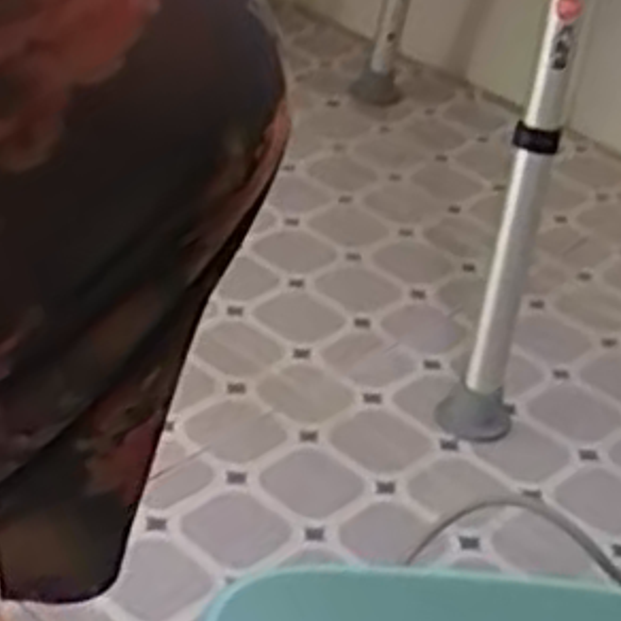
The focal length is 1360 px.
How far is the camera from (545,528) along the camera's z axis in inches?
35.86

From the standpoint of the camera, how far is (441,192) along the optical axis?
56.19 inches

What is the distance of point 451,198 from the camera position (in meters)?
1.417

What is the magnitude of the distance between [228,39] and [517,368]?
77.5 centimetres

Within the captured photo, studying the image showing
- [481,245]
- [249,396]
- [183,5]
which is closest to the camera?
[183,5]

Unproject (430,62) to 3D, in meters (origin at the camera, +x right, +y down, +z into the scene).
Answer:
(0.147, -0.303, 1.694)

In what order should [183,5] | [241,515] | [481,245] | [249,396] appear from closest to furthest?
[183,5], [241,515], [249,396], [481,245]

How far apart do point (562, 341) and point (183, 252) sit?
0.817m

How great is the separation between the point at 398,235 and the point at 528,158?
0.343 meters

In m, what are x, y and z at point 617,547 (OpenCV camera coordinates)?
(0.211, 0.163, 0.938)

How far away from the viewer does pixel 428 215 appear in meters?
1.378

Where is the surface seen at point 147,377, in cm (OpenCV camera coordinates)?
(-5.9, 2.5, 49.6)

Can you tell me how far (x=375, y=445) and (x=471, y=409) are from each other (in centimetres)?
9.3

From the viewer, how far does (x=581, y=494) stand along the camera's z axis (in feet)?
3.396

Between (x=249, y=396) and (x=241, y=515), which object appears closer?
(x=241, y=515)

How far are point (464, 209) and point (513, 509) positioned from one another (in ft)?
1.667

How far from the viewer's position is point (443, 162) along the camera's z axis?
1481 mm

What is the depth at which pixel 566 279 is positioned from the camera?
132.1 centimetres

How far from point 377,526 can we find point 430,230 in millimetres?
475

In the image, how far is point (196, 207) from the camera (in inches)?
16.56

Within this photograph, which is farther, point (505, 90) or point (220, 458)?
point (505, 90)

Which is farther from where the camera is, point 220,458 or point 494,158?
point 494,158

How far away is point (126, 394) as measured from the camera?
19.45 inches
